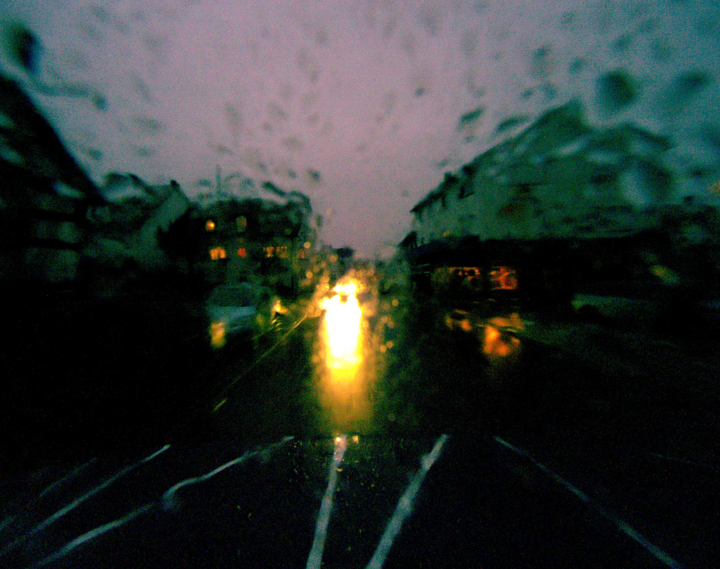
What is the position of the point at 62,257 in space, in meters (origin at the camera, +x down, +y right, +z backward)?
(-0.66, -7.33, -6.97)

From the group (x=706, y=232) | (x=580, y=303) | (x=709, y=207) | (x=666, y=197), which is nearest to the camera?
(x=580, y=303)

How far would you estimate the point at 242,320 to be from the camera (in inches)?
255

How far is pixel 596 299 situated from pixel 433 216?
2183cm

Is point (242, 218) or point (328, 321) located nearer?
point (328, 321)

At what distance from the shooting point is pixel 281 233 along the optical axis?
31.9m

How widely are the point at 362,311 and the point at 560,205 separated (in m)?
15.4

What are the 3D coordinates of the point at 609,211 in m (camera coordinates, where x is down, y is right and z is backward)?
(-4.73, 16.07, -20.41)

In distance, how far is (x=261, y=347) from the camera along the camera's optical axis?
761cm

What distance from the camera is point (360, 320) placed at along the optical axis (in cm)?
1232

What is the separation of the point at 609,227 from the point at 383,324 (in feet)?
61.3

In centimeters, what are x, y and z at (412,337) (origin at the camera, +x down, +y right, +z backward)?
(149, 144, -853)

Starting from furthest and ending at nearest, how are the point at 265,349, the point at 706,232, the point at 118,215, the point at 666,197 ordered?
1. the point at 706,232
2. the point at 118,215
3. the point at 666,197
4. the point at 265,349

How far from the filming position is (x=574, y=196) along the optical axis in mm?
20462

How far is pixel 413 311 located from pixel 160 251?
3086 centimetres

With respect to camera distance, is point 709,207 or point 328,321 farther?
point 709,207

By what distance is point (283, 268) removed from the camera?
32132 millimetres

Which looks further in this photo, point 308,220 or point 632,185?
point 308,220

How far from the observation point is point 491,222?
831 inches

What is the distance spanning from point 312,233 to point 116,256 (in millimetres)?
21495

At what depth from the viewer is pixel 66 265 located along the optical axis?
7.10m

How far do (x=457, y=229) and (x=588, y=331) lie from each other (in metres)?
17.0

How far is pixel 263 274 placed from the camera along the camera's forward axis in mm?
32441
